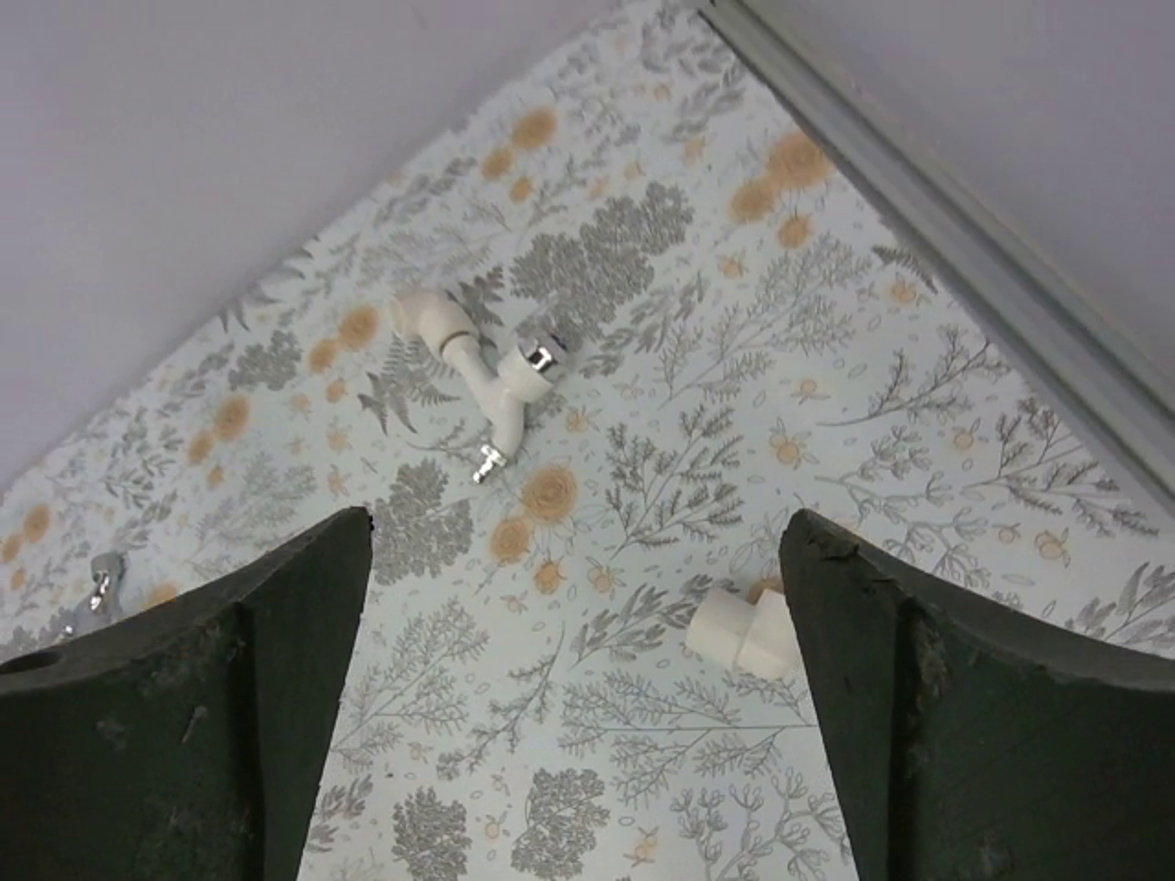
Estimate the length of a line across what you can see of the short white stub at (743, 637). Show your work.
Actual size ≈ 3.8 cm
Opposite edges: (742, 671), (745, 598)
Size in pixels = √((745 - 742)² + (671 - 598)²) = 73 px
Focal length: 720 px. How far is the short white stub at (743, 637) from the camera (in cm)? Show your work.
Depth = focal length × actual size / size in pixels = 720 × 3.8 / 73 = 37.5 cm
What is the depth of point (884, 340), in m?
0.42
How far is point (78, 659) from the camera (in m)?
0.08
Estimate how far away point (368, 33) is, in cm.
53.9
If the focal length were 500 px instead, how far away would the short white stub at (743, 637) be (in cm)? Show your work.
Depth = focal length × actual size / size in pixels = 500 × 3.8 / 73 = 26.0 cm
